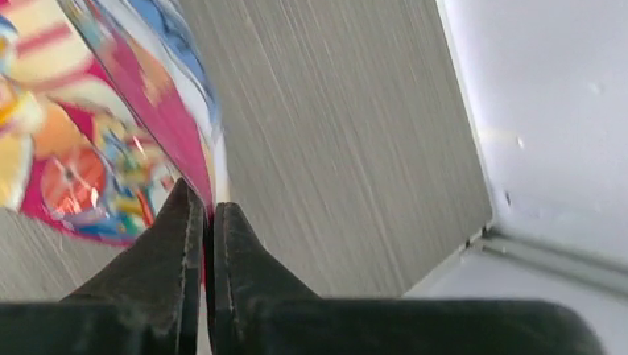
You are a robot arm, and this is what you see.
Please compare the spot at (129, 149) and the spot at (391, 16) and say which is nearer to the camera.
A: the spot at (129, 149)
B: the spot at (391, 16)
-> A
Please compare the spot at (314, 36) and the spot at (223, 279) and say which is nearer to the camera.
A: the spot at (223, 279)
B: the spot at (314, 36)
-> A
Please compare the spot at (513, 75) and the spot at (87, 275) and say which is nearer to the camera.
A: the spot at (87, 275)
B: the spot at (513, 75)
-> A
In this picture, how far from the camera is the spot at (416, 85)?
A: 572 mm
B: 1158 mm
C: 283 mm
-> A
